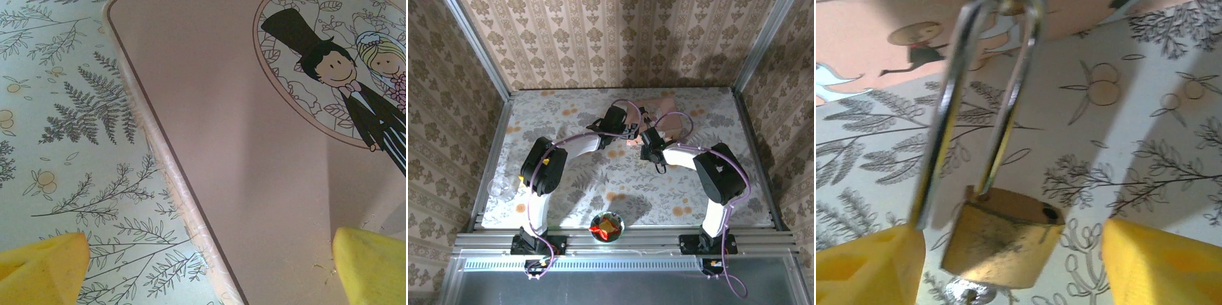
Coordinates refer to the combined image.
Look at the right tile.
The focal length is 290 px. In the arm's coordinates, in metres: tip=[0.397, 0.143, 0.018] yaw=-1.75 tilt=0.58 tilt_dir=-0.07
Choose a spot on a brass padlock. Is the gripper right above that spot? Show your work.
Brass padlock: at (1004, 238)
Going straight down, the gripper lands at: (1013, 237)
Offset right in the picture ≈ -0.002 m
Offset up in the picture ≈ 0.003 m
Picture right, in the arm's axes = (cos(yaw), sin(yaw)) = (cos(-1.75), sin(-1.75)) = (-0.178, -0.984)
Picture up, in the arm's axes = (-sin(yaw), cos(yaw)) = (0.984, -0.178)
Move = offset right × picture right + offset up × picture up = -0.002 × (-0.178, -0.984) + 0.003 × (0.984, -0.178) = (0.003, 0.001) m
Goal = tip + move = (0.397, 0.143) + (0.003, 0.001) = (0.400, 0.144) m
Distance to move = √(0.003² + 0.001²) = 0.003 m
Lined up (within 0.02 m)? 0.003 < 0.02, so yes
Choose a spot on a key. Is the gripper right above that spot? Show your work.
Key: at (966, 292)
Going straight down, the gripper lands at: (1013, 237)
Offset right in the picture ≈ -0.017 m
Offset up in the picture ≈ -0.019 m
Picture right, in the arm's axes = (cos(yaw), sin(yaw)) = (cos(-1.75), sin(-1.75)) = (-0.178, -0.984)
Picture up, in the arm's axes = (-sin(yaw), cos(yaw)) = (0.984, -0.178)
Move = offset right × picture right + offset up × picture up = -0.017 × (-0.178, -0.984) + (-0.019) × (0.984, -0.178) = (-0.016, 0.020) m
Goal = tip + move = (0.397, 0.143) + (-0.016, 0.020) = (0.381, 0.163) m
Distance to move = √((-0.016)² + 0.020²) = 0.026 m
Lined up (within 0.02 m)? 0.026 ≥ 0.02, so no
